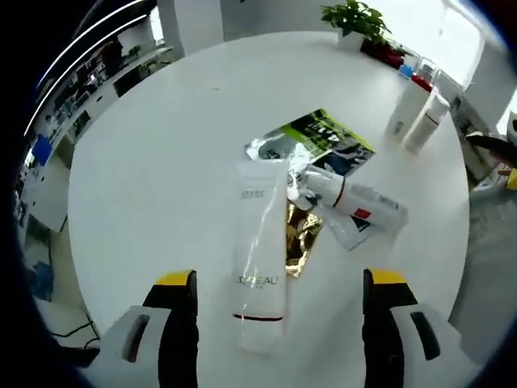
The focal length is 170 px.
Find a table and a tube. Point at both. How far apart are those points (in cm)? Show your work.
Table: pixel (161, 162), depth ≈ 21.3 cm
Tube: pixel (260, 251), depth ≈ 13.6 cm
Offset across the image ≈ 18.7 cm
Depth offset = 21.3 − 13.6 = 7.7 cm
Straight-line distance = √(offset across the image² + depth offset²) = √(18.7² + 7.7²) = 20.2 cm
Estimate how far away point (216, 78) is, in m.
0.34
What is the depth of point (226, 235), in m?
0.17
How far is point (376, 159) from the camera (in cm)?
21.8
